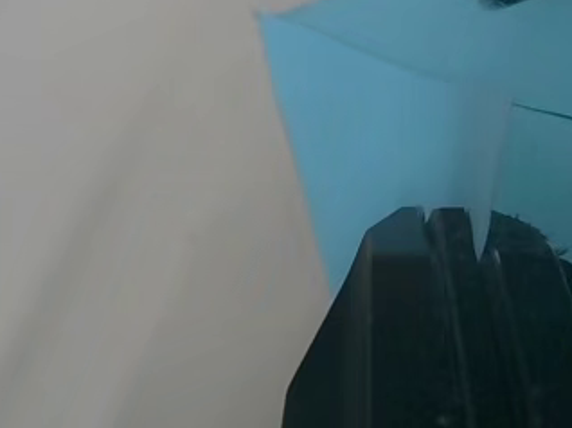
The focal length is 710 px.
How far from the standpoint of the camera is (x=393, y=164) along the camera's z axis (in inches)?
4.04

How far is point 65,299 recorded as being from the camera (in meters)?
0.128

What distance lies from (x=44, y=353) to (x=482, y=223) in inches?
3.17

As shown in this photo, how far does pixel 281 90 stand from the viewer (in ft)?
0.396

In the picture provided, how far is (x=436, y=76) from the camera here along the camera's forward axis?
0.104m

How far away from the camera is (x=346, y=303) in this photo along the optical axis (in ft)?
0.229

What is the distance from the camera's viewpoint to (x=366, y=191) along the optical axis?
0.103 meters

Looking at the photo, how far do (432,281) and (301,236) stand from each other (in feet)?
0.138

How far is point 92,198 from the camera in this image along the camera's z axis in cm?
13.4

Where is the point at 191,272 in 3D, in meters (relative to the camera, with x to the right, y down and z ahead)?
(-0.015, 0.009, 0.117)

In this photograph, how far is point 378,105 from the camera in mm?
107

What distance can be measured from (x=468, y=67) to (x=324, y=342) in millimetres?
54

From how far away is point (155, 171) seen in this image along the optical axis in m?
0.129

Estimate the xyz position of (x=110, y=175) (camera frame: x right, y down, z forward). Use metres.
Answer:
(-0.031, -0.007, 0.134)

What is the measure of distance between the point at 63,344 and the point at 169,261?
23 millimetres

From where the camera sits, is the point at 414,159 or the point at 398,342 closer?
the point at 398,342

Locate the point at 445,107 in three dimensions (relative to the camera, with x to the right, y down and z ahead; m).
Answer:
(0.024, -0.016, 0.102)

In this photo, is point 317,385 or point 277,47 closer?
point 317,385
